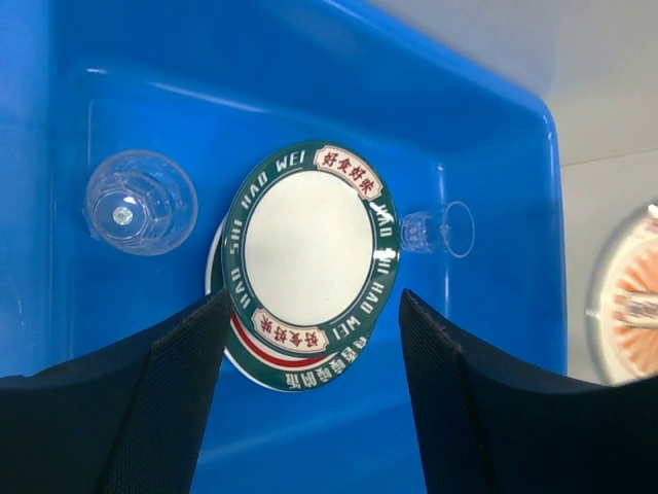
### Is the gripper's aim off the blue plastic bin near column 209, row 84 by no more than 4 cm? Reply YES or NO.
NO.

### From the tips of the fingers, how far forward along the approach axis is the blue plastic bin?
23.3 cm.

